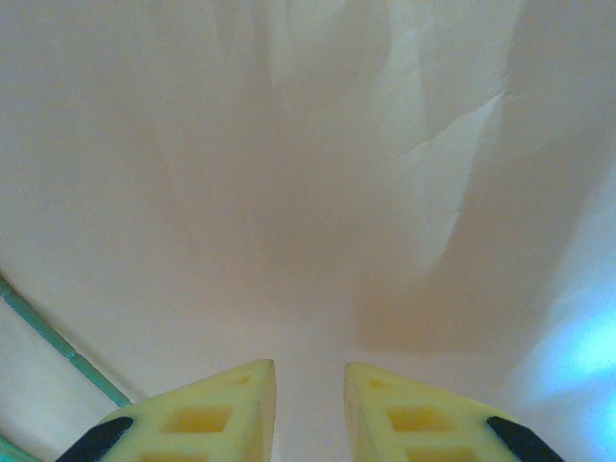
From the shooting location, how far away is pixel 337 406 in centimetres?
11.7

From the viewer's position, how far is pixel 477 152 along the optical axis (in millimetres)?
76

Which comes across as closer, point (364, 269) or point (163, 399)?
point (163, 399)

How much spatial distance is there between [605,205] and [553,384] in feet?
0.17

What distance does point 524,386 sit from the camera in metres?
0.10

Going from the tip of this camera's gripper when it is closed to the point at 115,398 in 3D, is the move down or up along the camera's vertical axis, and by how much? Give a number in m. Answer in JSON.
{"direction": "down", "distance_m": 0.021}

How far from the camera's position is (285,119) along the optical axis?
78 millimetres

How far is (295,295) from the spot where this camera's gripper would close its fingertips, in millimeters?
21

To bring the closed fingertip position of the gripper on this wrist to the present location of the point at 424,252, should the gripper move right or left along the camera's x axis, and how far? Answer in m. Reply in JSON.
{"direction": "right", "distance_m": 0.027}

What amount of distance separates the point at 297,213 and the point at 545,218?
0.176 ft

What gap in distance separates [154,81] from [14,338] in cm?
10.1

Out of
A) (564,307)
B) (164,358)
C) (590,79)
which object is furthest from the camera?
(164,358)

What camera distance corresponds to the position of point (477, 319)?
95 mm

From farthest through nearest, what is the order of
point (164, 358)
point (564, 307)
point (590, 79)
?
point (164, 358), point (564, 307), point (590, 79)

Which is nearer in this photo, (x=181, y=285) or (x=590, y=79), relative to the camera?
(x=590, y=79)

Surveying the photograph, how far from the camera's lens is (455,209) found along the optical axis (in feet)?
0.27

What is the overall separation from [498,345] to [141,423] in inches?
3.35

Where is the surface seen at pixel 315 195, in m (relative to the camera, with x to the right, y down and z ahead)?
(0.002, -0.009, 0.085)

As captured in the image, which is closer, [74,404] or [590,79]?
[590,79]

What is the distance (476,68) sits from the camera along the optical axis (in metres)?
0.07

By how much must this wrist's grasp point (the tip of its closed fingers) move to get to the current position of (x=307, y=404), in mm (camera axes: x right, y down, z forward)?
(-1, 17, 25)

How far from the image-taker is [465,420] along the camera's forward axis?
6.3 centimetres

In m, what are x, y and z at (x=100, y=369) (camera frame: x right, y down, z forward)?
(-0.068, 0.044, 0.123)

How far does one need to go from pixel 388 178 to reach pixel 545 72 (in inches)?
1.33

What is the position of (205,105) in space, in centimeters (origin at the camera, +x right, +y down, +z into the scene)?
(-2.1, -2.7, 7.9)

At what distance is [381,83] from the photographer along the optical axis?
0.07 meters

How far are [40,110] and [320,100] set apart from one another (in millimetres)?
63
